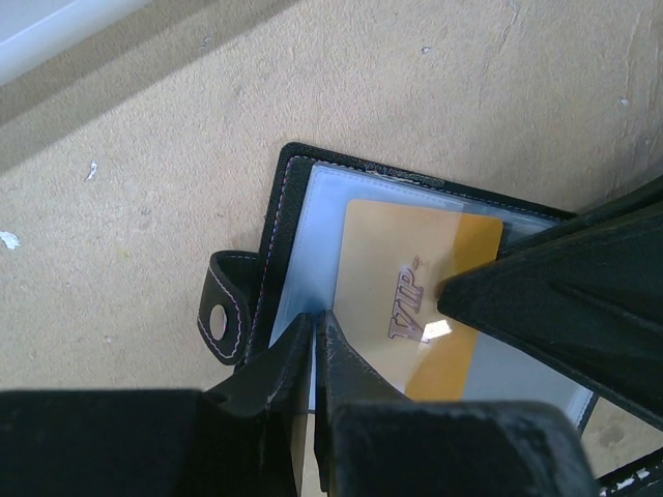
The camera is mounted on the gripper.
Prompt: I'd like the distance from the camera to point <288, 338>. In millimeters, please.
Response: 111 mm

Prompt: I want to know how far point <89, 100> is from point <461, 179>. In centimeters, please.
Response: 12.7 cm

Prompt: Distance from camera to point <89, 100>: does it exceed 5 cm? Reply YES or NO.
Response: YES

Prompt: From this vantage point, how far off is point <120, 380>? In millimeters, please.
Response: 153 mm

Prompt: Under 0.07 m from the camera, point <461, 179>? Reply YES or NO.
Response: NO

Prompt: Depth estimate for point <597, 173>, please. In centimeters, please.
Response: 15.6 cm

